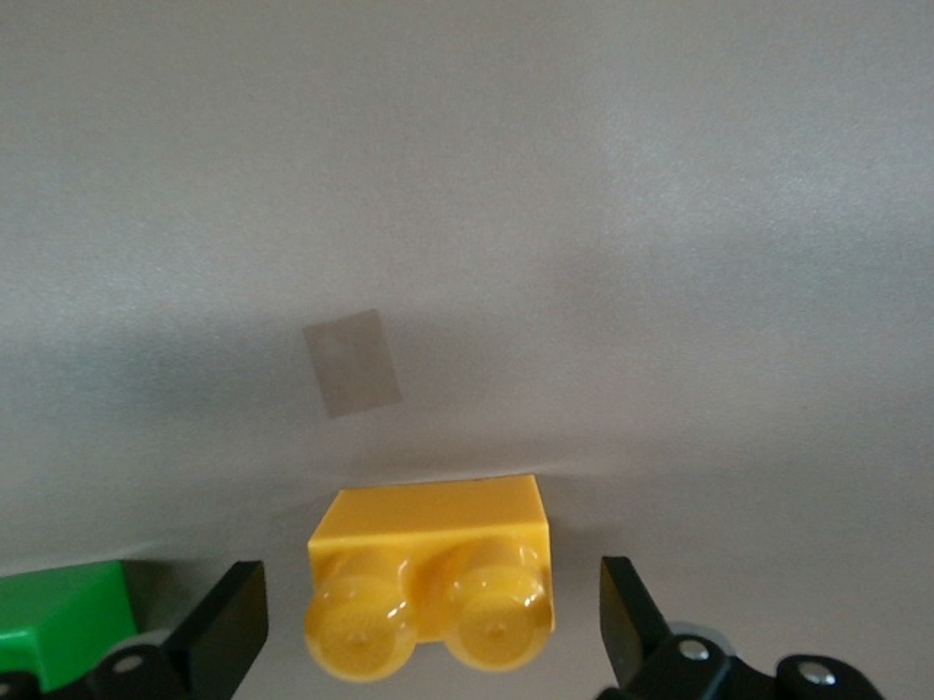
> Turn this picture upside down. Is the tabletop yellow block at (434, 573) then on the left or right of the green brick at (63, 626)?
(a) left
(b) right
(a) left
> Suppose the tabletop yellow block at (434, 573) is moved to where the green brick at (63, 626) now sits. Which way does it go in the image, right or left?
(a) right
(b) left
(b) left
